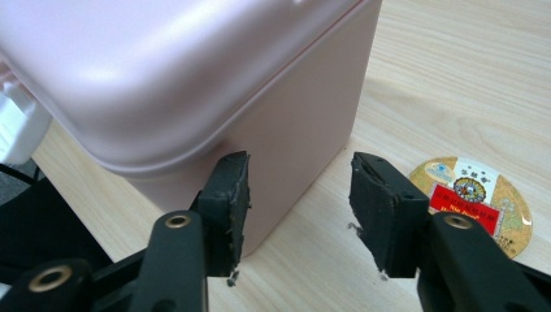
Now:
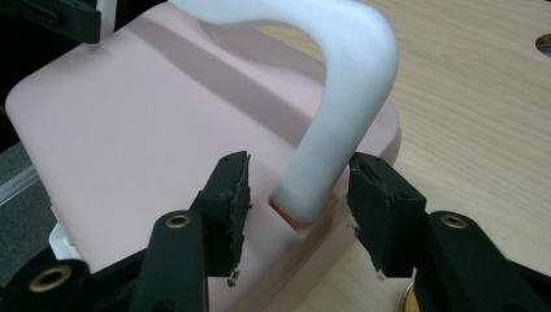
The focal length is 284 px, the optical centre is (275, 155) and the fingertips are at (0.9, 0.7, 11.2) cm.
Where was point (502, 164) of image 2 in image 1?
[482, 75]
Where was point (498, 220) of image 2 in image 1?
[485, 122]
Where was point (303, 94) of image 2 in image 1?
out of view
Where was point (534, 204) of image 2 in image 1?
[517, 106]
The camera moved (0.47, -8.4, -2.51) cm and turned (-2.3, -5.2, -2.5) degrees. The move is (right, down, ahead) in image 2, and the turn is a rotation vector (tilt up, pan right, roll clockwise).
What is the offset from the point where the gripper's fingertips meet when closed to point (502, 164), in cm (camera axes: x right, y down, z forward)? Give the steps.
In image 1: (482, 75)
Lens distortion: small
Without the rotation = (482, 75) rotated by (2.3, 5.2, 2.5) degrees = (531, 66)
Parallax in y = 66 - 164 = -98 px
Pixels from centre = 66 - 155 = -89 px
Depth = (focal length * move down - pixels from centre * move ahead) / parallax = (284 * (-8.4) - (-89) * (-2.51)) / (-98) = (-2385.6 - 223.39) / (-98) = -2608.99 / (-98) = 26.6 cm
Right of the camera ≈ 21.6 cm
Down from the camera ≈ 0.8 cm
From the fingertips = (right, down, depth) - fingertips = (21.6, 0.8, 26.6) - (0.9, 0.7, 11.2) = (20.7, 0.1, 15.4) cm
Between the fingers? no
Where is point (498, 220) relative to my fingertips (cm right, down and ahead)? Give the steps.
In image 1: (485, 122)
Lens distortion: small
Without the rotation = (485, 122) rotated by (2.3, 5.2, 2.5) degrees = (531, 118)
Parallax in y = 118 - 220 = -102 px
Pixels from centre = 118 - 155 = -37 px
Depth = (focal length * move down - pixels from centre * move ahead) / parallax = (284 * (-8.4) - (-37) * (-2.51)) / (-102) = (-2385.6 - 92.87) / (-102) = -2478.47 / (-102) = 24.3 cm
Right of the camera ≈ 19.4 cm
Down from the camera ≈ 5.6 cm
From the fingertips = (right, down, depth) - fingertips = (19.4, 5.6, 24.3) - (0.9, 0.7, 11.2) = (18.5, 4.9, 13.1) cm
Between the fingers? no
